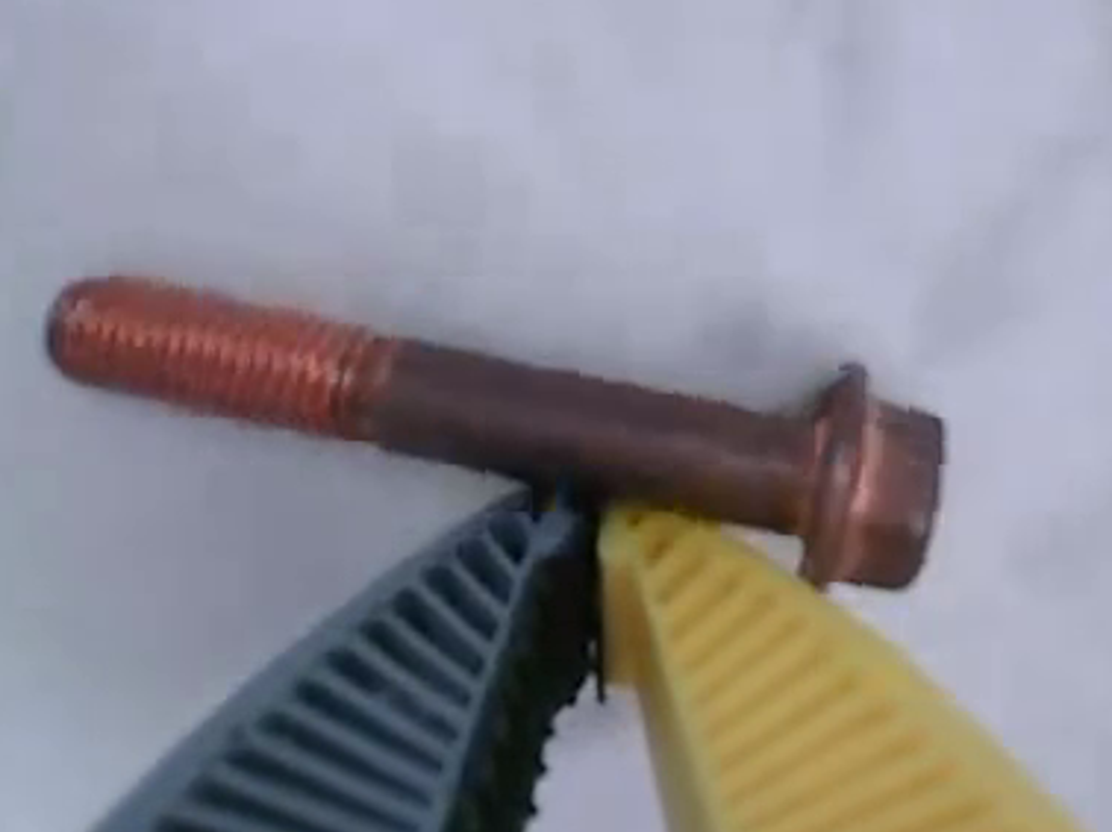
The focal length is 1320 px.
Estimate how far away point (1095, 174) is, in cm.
10.9
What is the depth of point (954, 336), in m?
0.12
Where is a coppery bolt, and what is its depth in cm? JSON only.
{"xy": [501, 410], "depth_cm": 11.5}
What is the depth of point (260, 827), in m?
0.08
